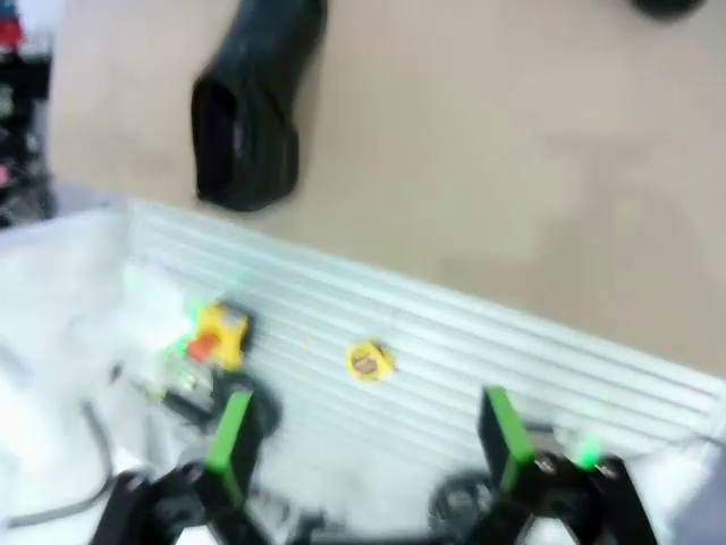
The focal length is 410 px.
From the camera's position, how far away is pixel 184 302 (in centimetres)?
66.4

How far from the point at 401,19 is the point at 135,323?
566 millimetres

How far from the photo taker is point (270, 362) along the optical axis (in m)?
0.655

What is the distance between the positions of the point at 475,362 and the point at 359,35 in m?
0.410

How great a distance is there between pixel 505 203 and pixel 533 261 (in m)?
0.054

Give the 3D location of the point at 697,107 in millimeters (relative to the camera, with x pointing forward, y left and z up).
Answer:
(226, -265, 139)

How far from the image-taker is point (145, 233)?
67.6cm

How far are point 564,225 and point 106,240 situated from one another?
184.1 centimetres

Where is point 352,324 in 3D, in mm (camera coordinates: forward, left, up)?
(572, 14, -57)

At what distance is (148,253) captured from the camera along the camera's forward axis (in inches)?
27.09

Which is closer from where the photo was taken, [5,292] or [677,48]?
[677,48]

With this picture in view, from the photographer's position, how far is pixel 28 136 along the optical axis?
6.199 ft

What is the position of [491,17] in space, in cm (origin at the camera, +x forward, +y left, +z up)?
(26.8, -10.2, 20.9)

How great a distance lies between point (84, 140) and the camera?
480mm

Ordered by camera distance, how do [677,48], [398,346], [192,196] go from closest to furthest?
1. [677,48]
2. [192,196]
3. [398,346]

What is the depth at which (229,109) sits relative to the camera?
30.0cm

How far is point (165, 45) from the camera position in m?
0.382

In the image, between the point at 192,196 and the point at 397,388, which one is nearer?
the point at 192,196

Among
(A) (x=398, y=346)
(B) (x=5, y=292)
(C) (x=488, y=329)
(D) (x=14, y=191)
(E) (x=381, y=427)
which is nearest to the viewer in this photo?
(C) (x=488, y=329)

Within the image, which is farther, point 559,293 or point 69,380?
point 69,380

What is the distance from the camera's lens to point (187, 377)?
26.34 inches

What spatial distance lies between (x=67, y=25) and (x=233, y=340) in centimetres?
58.3

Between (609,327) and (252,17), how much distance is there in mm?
396
